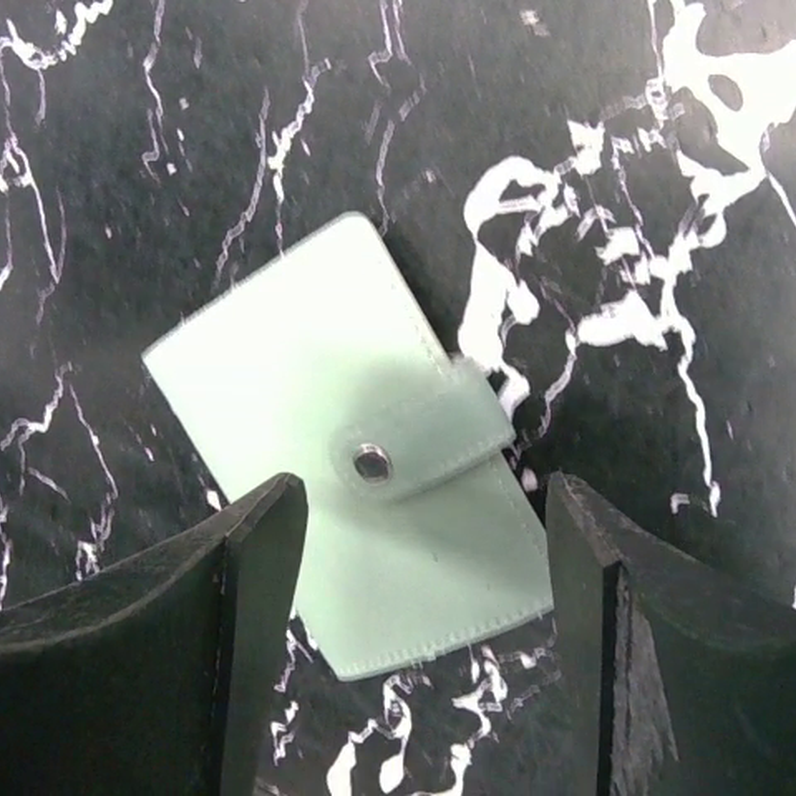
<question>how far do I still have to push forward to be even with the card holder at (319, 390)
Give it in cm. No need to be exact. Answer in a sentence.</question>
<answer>Along the gripper's pointing direction, the card holder lies ahead of the fingertips by 3 centimetres.</answer>
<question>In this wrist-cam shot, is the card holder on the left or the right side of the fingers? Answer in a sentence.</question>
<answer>To line up with the card holder, the gripper must shift left.</answer>
